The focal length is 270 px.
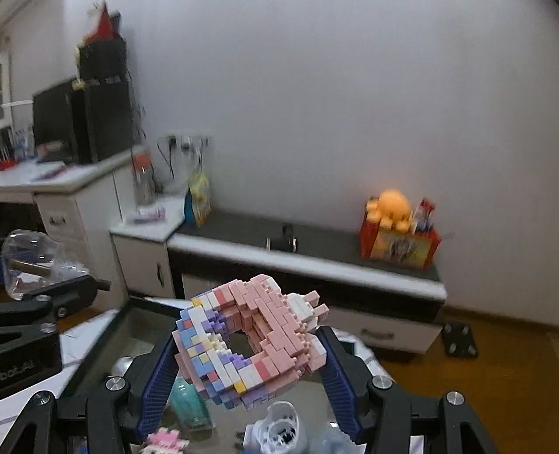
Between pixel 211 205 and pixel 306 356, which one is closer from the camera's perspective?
pixel 306 356

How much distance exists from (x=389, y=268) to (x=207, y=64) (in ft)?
3.779

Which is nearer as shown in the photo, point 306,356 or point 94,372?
point 306,356

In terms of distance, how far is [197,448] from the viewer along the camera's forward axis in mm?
183

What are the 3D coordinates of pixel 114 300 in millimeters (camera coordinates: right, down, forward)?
(-804, 344, 1106)

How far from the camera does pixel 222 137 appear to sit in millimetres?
1163

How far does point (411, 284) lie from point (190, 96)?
122.8cm

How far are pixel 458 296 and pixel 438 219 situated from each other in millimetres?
540

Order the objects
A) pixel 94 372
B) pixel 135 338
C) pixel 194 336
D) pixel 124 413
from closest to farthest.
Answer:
1. pixel 124 413
2. pixel 194 336
3. pixel 94 372
4. pixel 135 338

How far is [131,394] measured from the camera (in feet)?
0.194

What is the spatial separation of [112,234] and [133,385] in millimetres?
1186

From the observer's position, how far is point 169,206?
4.033 ft

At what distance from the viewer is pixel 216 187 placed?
4.196 ft

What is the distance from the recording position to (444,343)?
1154mm

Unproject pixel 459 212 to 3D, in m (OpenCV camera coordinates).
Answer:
(0.882, -0.101, 1.111)

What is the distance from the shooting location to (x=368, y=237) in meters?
1.054

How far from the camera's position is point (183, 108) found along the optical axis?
111.3 centimetres
